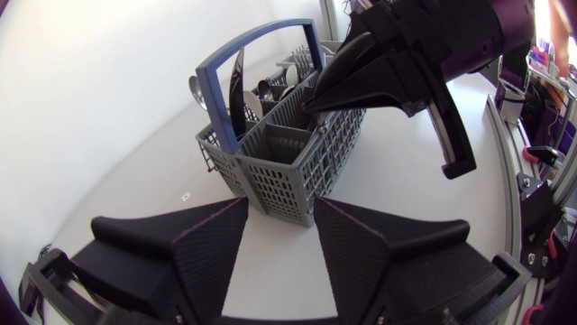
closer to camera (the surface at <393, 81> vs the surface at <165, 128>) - the surface at <393, 81>
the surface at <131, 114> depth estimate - 525 millimetres
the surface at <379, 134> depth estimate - 341 millimetres
